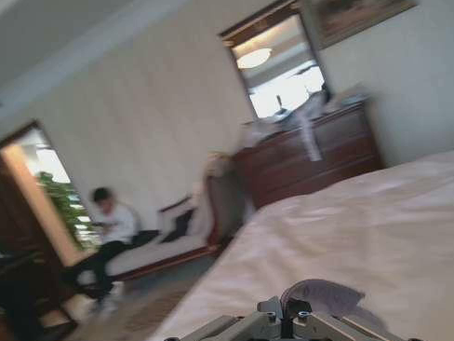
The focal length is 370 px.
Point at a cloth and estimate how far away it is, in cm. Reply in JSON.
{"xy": [123, 223], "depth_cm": 405.2}
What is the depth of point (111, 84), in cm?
373.6
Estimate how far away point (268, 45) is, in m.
3.186
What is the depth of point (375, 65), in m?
3.070
